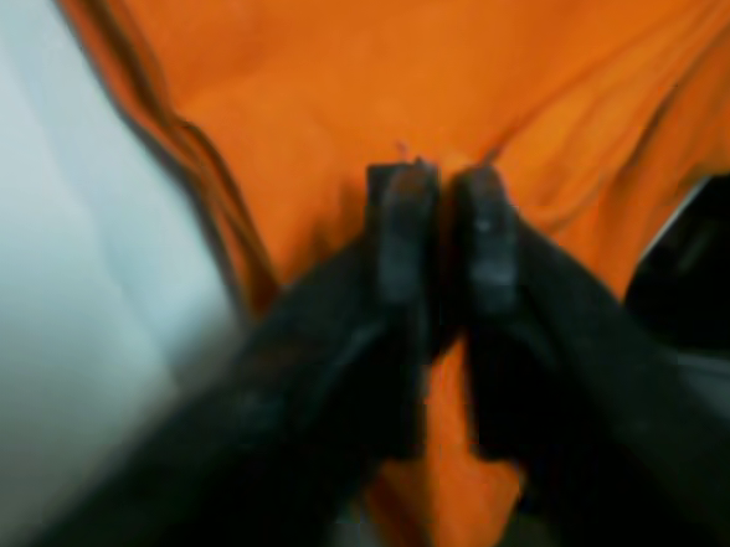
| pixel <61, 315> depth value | 13.9 cm |
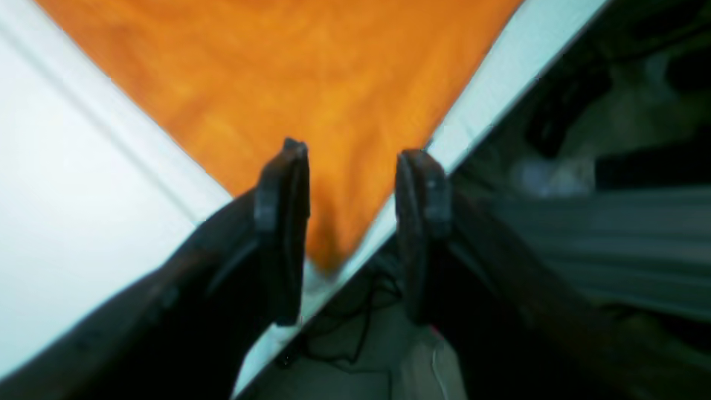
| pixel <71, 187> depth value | 16.4 cm |
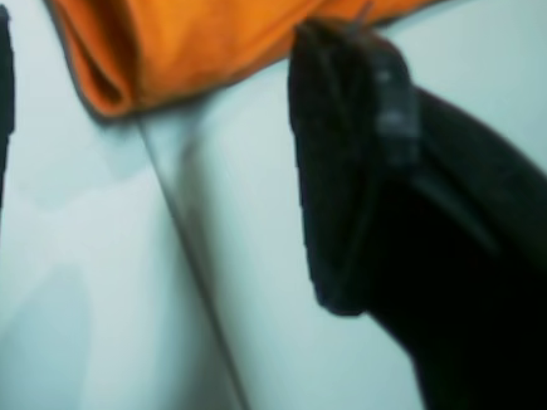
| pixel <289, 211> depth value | 19.8 cm |
